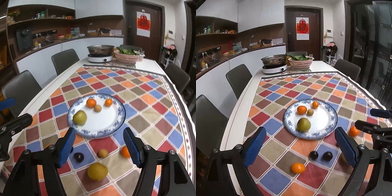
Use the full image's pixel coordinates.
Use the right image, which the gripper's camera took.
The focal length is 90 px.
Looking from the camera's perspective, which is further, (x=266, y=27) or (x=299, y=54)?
(x=266, y=27)

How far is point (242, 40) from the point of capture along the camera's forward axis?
1.647 metres

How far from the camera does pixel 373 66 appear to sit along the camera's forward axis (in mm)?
1032

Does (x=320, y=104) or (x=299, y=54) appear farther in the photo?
(x=299, y=54)

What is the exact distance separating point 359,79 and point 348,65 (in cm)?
107.3

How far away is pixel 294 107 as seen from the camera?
41.5 centimetres

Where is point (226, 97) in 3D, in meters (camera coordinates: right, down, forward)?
(-0.889, -0.019, 0.991)

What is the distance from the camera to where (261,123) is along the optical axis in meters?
0.360

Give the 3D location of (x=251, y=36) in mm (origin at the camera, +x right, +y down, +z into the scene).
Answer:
(-1000, -1444, 1647)

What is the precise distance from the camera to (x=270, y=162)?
223mm

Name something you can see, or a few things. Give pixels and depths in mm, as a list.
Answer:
- steel pot [273,60]: 764 mm
- checked cloth [286,90]: 561 mm
- green pear [303,124]: 289 mm
- small brown fruit [310,111]: 366 mm
- blue-rimmed white plate [332,128]: 297 mm

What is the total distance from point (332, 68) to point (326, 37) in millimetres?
1637

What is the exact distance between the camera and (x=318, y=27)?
6.133 feet

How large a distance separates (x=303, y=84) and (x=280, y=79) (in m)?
0.200

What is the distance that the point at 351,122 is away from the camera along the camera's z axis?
32.0 cm

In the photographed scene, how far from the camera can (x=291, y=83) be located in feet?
2.100

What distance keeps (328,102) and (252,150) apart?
16.72 inches

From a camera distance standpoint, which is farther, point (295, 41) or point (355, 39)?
point (295, 41)
